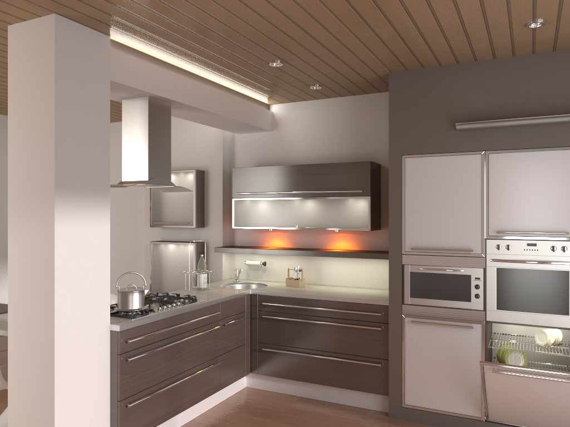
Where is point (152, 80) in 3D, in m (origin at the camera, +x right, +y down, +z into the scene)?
(-0.92, -0.92, 3.42)

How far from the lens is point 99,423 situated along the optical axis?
300 cm

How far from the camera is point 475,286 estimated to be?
11.7ft

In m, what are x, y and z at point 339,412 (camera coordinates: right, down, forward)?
(0.44, 1.60, 3.96)

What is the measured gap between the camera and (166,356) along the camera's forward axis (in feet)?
11.2

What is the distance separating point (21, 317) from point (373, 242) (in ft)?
9.51

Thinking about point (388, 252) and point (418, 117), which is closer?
point (418, 117)

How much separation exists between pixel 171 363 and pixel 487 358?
228cm

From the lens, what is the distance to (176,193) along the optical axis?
5.15 metres

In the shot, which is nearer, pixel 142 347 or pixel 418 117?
pixel 142 347

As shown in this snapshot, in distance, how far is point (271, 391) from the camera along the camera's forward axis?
4423mm

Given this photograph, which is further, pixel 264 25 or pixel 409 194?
pixel 409 194

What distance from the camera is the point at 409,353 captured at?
149 inches

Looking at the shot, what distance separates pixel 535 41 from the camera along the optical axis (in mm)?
3157

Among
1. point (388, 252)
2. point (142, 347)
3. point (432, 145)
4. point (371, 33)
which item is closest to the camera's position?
point (371, 33)

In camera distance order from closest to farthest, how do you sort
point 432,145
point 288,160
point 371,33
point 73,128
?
point 73,128 < point 371,33 < point 432,145 < point 288,160

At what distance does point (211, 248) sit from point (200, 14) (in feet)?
9.31

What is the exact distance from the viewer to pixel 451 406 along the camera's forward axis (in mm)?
3654

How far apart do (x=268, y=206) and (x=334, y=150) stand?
820mm

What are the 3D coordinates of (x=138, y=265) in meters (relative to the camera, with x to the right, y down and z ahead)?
(-1.72, 0.61, 5.79)

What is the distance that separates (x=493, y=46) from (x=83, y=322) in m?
3.12

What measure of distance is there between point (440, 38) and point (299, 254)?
2222mm

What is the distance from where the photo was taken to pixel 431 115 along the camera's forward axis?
371 cm
